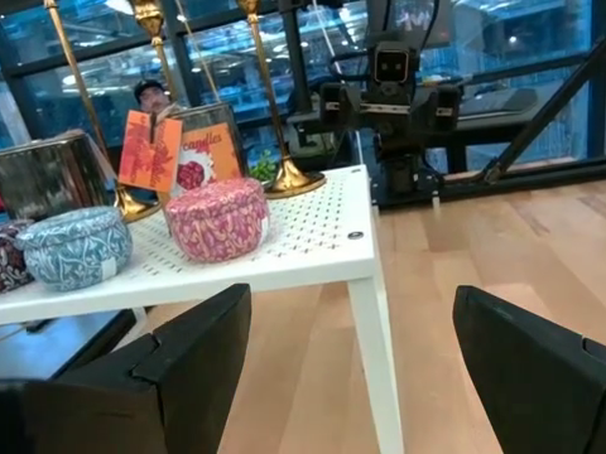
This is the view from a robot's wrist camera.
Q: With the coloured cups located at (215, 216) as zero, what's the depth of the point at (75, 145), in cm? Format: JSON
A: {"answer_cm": 10}
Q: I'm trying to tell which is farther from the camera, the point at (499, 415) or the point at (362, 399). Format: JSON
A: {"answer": "point at (362, 399)"}
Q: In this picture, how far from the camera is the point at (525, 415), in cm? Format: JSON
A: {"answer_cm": 7}
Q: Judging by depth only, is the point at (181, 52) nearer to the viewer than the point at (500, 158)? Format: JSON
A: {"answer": false}
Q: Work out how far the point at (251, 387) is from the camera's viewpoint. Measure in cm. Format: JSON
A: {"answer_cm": 37}
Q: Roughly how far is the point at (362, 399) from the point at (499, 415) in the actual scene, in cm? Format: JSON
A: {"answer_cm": 27}
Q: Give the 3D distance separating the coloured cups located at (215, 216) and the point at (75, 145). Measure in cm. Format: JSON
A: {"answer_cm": 18}
